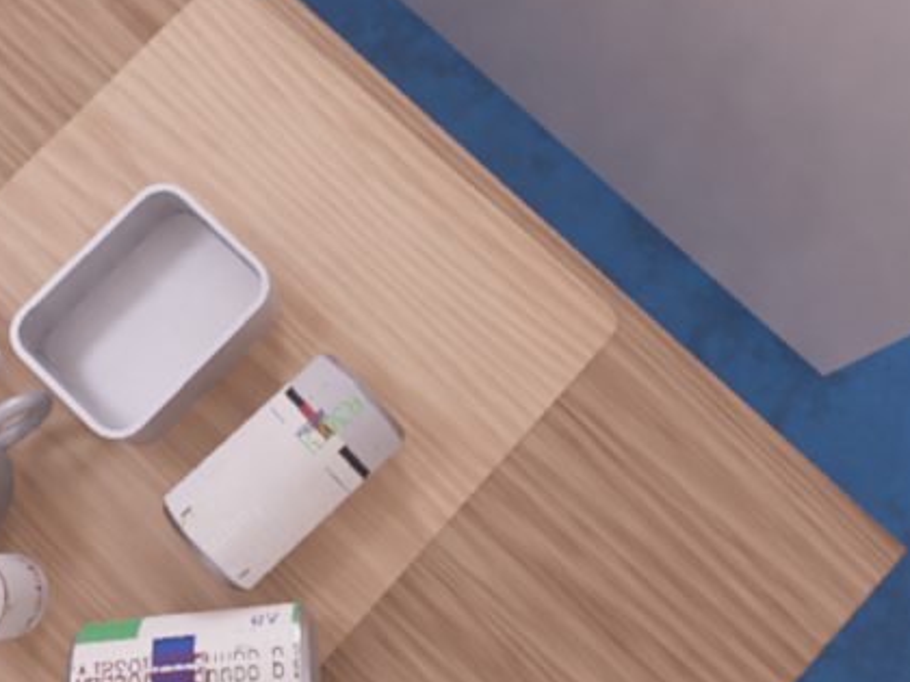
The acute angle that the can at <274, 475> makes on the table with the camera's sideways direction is 44 deg.
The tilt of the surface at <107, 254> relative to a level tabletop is 90 deg.
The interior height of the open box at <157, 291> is 54 mm.
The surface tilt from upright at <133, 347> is 90 deg.
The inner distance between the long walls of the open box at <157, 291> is 85 mm.
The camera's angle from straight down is 9 deg.
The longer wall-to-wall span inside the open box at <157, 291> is 117 mm.
